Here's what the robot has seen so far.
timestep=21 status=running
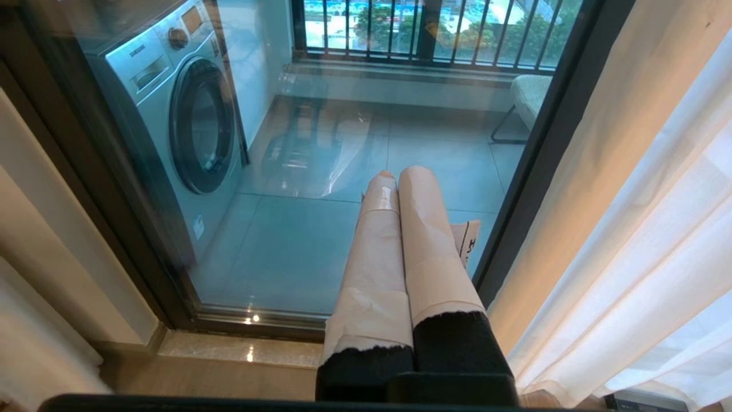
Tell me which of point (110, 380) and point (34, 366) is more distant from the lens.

point (110, 380)

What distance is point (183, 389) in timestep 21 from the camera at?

roughly 45.8 inches

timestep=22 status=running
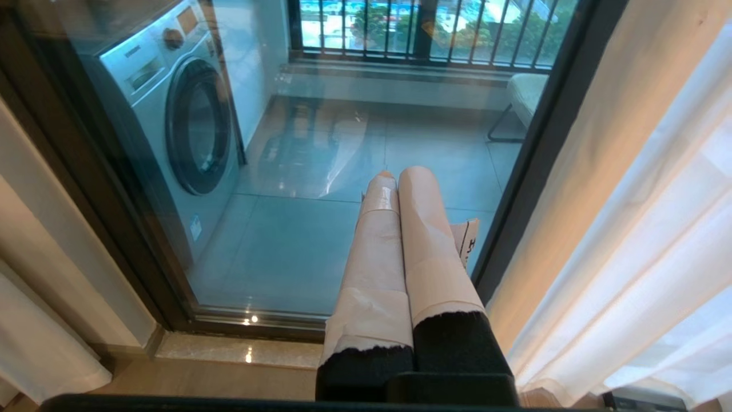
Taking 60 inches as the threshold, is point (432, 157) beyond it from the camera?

nope

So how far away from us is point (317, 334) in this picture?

roughly 48.5 inches

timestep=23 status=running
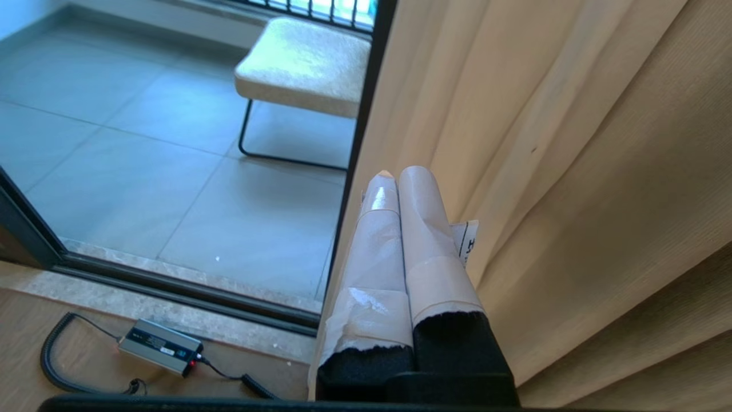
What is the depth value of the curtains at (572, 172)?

roughly 11.1 inches

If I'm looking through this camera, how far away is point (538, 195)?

roughly 11.7 inches

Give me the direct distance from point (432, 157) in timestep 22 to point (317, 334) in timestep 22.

roughly 30.4 inches

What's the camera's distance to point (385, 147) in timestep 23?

roughly 15.7 inches

